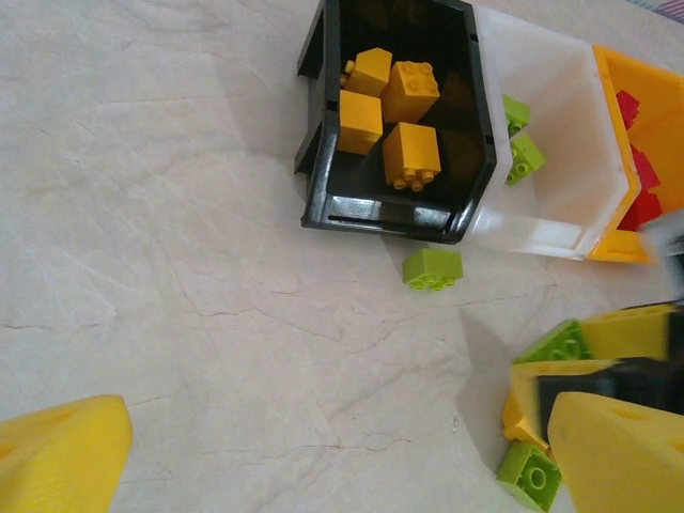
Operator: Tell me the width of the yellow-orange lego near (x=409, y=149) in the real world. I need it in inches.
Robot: 1.7 inches
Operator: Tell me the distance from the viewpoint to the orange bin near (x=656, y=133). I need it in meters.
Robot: 0.408 meters
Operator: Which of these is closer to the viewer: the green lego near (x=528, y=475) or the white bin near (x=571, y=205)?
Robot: the green lego
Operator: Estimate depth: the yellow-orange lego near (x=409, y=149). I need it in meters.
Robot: 0.313 meters
